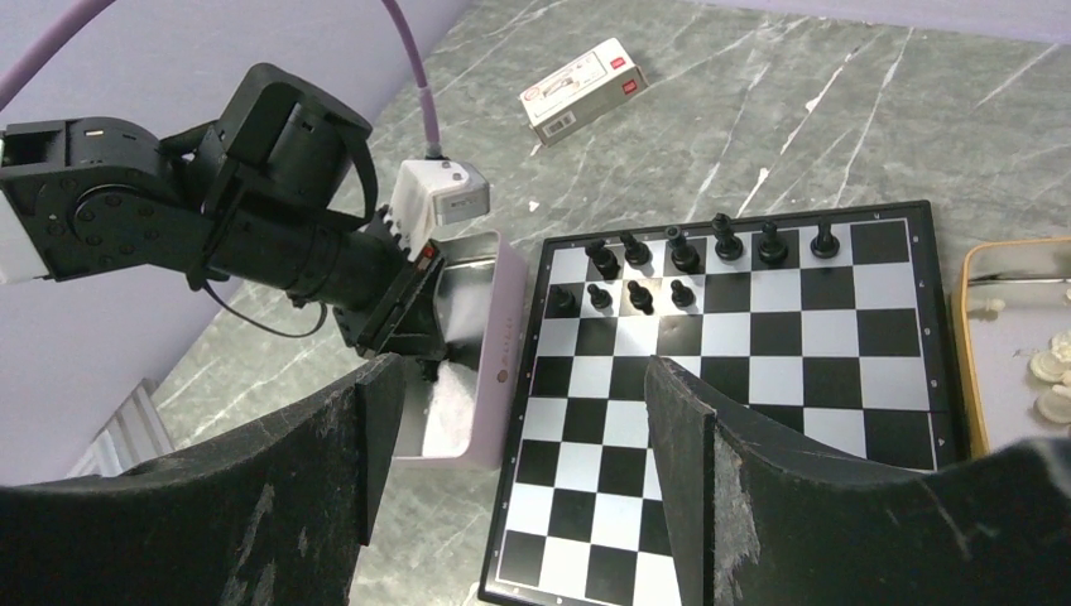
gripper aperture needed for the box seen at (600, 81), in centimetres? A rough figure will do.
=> ~6 centimetres.
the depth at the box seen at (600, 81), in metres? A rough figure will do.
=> ~0.51 metres.
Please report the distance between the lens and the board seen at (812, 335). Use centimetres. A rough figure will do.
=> ~35 centimetres.
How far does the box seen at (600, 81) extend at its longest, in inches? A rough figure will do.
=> ~4 inches.
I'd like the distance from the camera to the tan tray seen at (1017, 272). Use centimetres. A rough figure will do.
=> ~32 centimetres.
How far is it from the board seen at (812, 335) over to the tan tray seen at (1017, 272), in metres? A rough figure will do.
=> ~0.12 metres.
